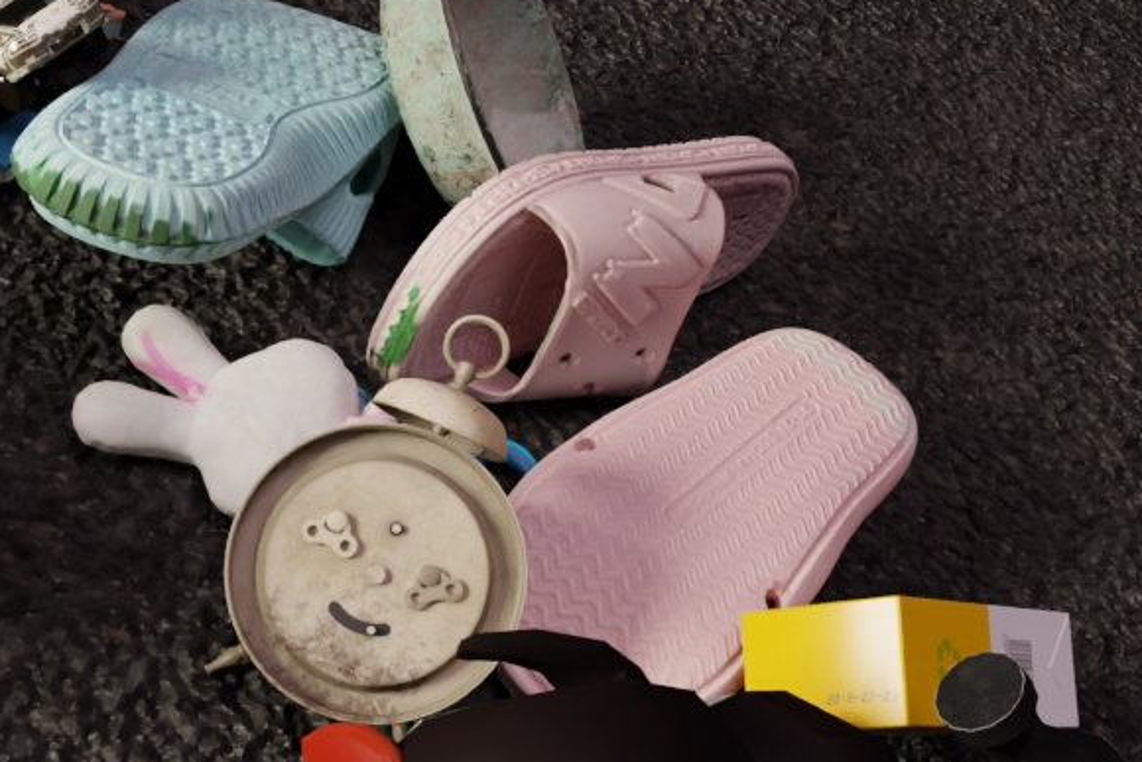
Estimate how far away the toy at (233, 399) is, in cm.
63.3
